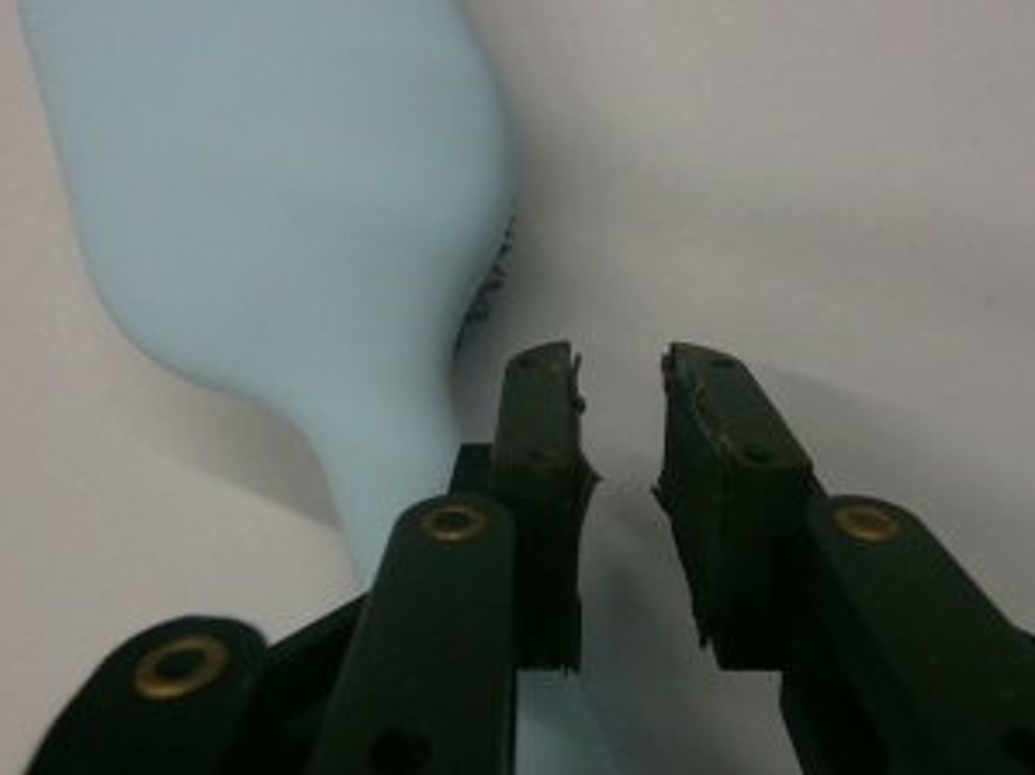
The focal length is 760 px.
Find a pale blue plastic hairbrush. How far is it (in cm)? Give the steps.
Pixel: (268, 81)
Edges: (99, 289), (514, 182)
Span in the image = sqrt((514 - 99)^2 + (289 - 182)^2) = 429 px
Real span: about 6.5 cm
Depth = focal length * real span / span in the image = 760 * 6.5 / 429 = 11.5 cm
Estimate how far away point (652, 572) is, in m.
0.121
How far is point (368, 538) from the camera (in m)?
0.091
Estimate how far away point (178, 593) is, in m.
0.132
